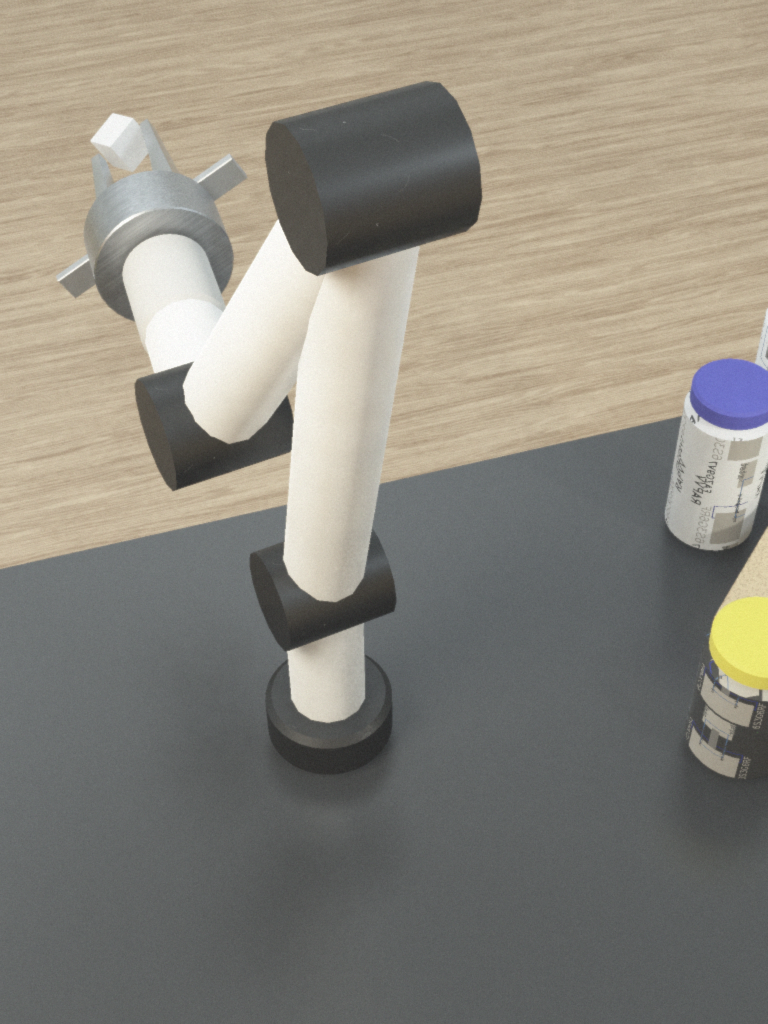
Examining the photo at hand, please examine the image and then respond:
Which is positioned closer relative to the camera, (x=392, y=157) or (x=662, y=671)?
(x=392, y=157)

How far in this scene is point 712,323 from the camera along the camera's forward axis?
2.321 meters

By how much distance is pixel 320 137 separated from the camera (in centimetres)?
55.8

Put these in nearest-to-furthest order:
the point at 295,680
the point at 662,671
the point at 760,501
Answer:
the point at 295,680 → the point at 662,671 → the point at 760,501

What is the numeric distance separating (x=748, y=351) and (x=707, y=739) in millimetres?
1450

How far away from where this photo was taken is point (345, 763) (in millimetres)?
928

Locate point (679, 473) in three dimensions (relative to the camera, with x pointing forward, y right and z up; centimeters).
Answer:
(102.8, 19.6, 2.5)

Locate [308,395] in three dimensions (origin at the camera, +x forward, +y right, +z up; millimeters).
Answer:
(688, -33, 52)

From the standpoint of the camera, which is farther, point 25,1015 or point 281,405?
point 25,1015

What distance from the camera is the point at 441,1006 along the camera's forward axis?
2.743 ft

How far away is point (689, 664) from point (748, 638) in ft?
0.397

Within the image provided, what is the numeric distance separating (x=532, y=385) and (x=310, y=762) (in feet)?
4.490

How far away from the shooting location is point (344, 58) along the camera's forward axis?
2847mm

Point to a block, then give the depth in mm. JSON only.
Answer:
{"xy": [121, 142], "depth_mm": 953}

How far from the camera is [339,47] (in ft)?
9.429

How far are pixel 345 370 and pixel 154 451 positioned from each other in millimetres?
169

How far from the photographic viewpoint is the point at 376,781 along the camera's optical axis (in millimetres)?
935

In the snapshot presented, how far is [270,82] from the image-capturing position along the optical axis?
279.3cm
